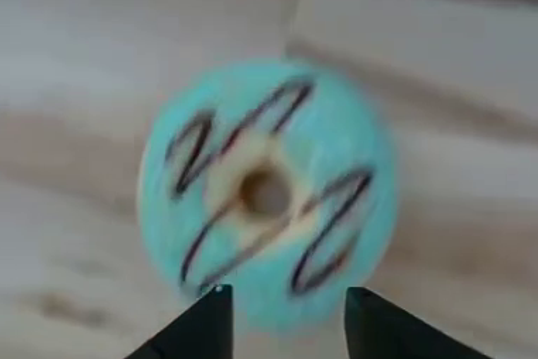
- Need to align with the blue doughnut at pixel (269, 194): what's my horizontal and vertical correction? Roughly is fine.
- Left 5 millimeters, then up 15 millimeters
- How far past the fingertips, in the pointing direction, is the blue doughnut at pixel (269, 194)? Roughly is fine.
- 40 millimeters
